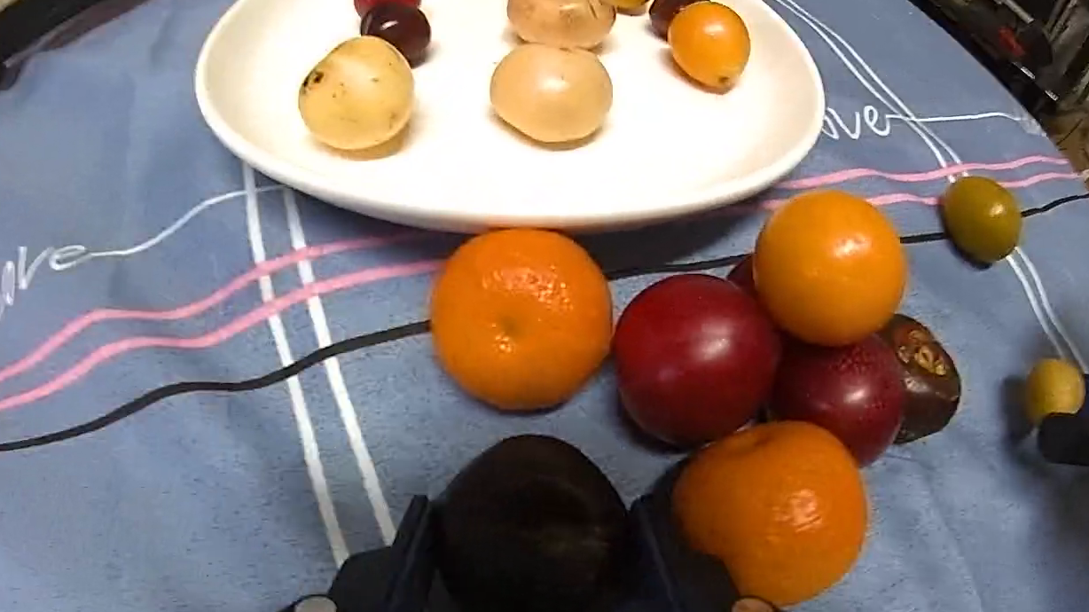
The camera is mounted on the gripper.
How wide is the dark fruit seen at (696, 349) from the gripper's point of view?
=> around 4.0 centimeters
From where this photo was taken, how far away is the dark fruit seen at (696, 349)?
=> around 11.6 centimeters
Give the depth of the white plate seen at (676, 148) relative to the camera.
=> around 18.5 centimeters
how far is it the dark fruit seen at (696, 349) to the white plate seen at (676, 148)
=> around 10.4 centimeters
